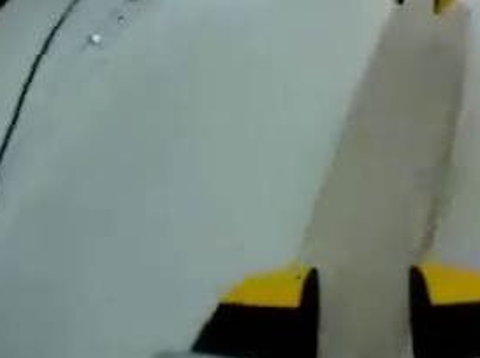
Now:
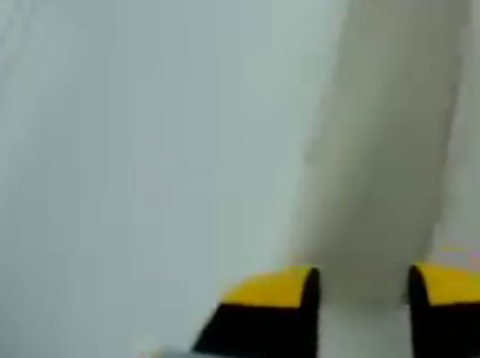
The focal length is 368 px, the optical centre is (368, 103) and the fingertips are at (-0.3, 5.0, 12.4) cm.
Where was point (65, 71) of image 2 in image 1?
[102, 138]
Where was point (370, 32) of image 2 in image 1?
[372, 128]
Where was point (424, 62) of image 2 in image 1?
[420, 154]
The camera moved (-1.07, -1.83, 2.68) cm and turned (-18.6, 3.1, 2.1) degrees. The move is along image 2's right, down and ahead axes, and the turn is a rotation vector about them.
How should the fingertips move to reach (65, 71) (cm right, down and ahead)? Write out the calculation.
In image 1: (102, 138)
Lens distortion: too large to triangulate
Estimated depth ≈ 19.4 cm
Right of the camera ≈ -21.5 cm
Down from the camera ≈ -2.3 cm
Offset = (right, down, depth) - fingertips = (-21.5, -2.3, 19.4) - (-0.3, 5.0, 12.4) = (-21.2, -7.3, 7.0) cm
Between the fingers? no
